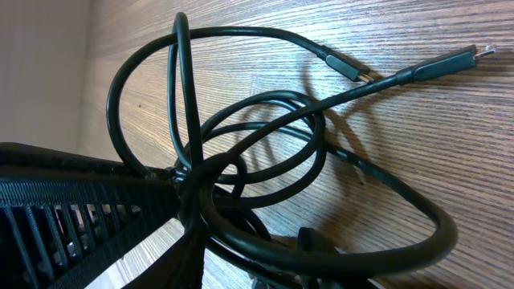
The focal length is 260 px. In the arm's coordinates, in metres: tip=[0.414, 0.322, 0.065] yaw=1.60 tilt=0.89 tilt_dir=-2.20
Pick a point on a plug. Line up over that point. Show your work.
Plug: at (459, 60)
Spot straight below the gripper: (345, 212)
Offset right in the image ≈ 0.056 m
Offset up in the image ≈ 0.069 m
Image right, in the arm's axes = (cos(yaw), sin(yaw)) = (cos(1.60), sin(1.60)) = (-0.029, 1.000)
Image up, in the arm's axes = (-sin(yaw), cos(yaw)) = (-1.000, -0.029)
Move = offset right × image right + offset up × image up = 0.056 × (-0.029, 1.000) + 0.069 × (-1.000, -0.029) = (-0.071, 0.054) m
New position = tip + move = (0.414, 0.322) + (-0.071, 0.054) = (0.343, 0.376) m
Distance to move = √((-0.071)² + 0.054²) = 0.089 m
Lined up already (within 0.02 m)? 0.089 ≥ 0.02, so no
